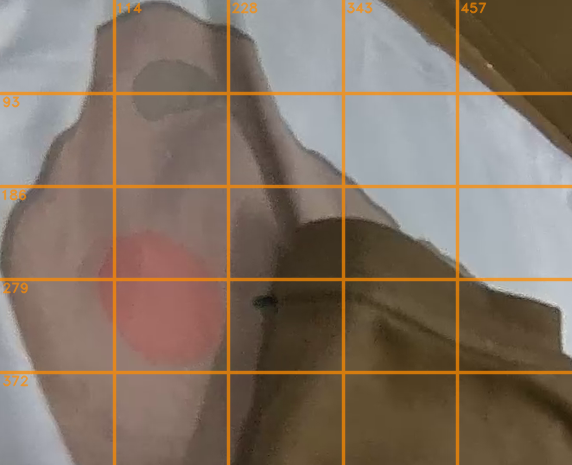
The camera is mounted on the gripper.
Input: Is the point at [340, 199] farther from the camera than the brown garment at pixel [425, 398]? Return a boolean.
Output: True
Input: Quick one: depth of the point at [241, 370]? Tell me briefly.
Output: The point at [241, 370] sits about 17.6 centimeters away.
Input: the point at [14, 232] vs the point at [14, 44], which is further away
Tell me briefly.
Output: That would be the point at [14, 44].
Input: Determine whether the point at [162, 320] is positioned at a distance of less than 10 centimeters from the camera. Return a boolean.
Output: False
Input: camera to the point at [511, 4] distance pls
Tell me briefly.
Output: Depth: 39.7 centimeters.
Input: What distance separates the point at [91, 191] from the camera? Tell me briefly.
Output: Its depth is about 17.2 centimeters.
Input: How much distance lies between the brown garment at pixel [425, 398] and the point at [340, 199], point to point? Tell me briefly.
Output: Approximately 8.6 centimeters.
